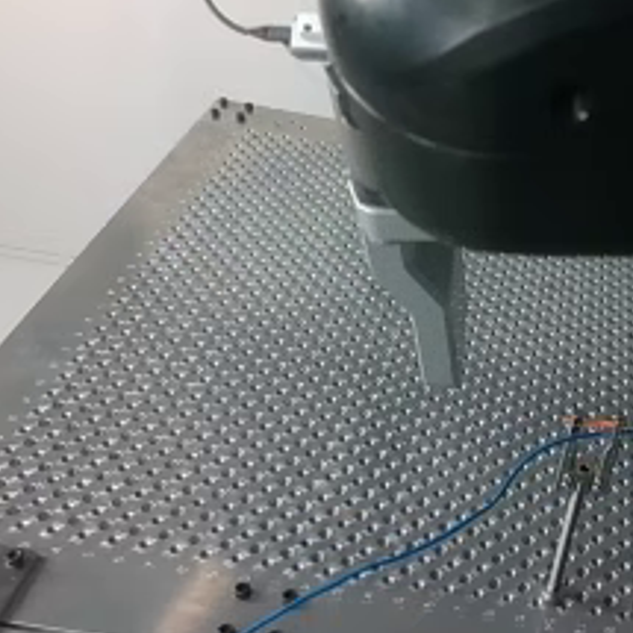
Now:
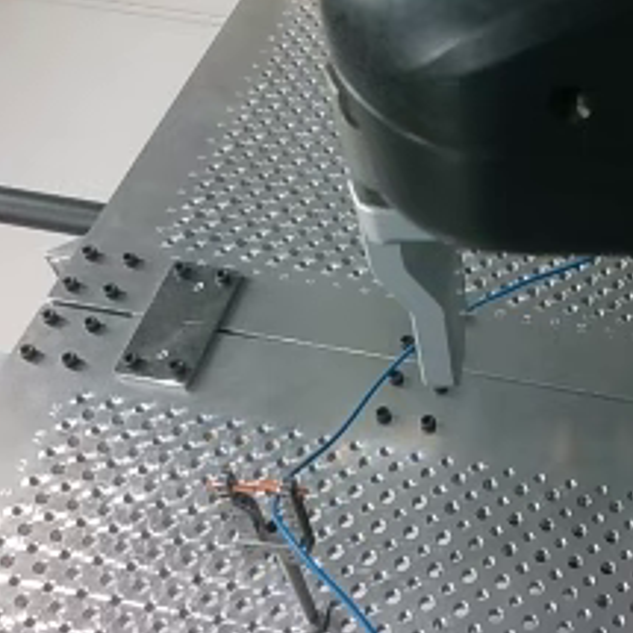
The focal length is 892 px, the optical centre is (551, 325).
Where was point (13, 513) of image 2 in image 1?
out of view
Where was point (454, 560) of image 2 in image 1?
out of view
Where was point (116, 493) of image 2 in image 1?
out of view
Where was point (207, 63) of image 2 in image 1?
[35, 316]
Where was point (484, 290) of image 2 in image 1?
[321, 566]
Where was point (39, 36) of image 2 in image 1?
out of view
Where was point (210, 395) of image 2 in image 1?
out of view
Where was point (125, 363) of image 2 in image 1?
out of view
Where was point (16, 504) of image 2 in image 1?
out of view
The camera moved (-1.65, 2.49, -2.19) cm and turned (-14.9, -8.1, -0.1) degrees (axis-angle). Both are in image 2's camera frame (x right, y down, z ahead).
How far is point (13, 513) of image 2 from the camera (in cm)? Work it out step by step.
Same point in image 1: out of view, so can't triangulate
Estimated depth ≈ 53.1 cm
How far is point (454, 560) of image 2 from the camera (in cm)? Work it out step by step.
Same point in image 1: out of view, so can't triangulate
Estimated depth ≈ 52.9 cm
